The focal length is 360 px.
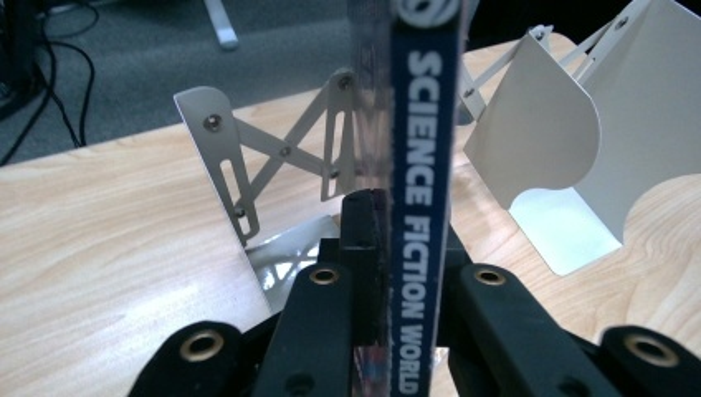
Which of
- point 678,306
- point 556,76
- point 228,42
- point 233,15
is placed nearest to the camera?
point 556,76

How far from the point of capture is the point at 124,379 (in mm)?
247

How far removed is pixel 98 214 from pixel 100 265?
50 mm

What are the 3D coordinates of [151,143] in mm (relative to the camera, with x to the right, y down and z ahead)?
(-197, -55, 352)

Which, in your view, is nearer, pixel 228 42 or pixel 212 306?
pixel 212 306

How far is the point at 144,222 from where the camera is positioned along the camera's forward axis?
0.309 meters

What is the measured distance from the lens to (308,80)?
54.02 inches

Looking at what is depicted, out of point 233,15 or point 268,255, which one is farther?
point 233,15

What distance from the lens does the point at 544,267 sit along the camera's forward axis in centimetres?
32.4

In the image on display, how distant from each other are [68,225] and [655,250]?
0.535 metres

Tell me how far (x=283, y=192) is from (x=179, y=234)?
0.096 m

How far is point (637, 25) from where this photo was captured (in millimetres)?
274

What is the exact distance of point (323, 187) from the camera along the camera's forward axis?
29.5 centimetres

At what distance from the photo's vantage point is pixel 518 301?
6.6 cm

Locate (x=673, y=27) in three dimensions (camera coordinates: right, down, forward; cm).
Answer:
(23.1, -12.3, 25.6)

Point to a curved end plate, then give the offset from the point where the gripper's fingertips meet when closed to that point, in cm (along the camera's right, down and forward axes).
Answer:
(553, 134), offset (13.5, -5.3, 14.1)

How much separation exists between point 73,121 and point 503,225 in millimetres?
1361

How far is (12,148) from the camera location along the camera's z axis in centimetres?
108.2
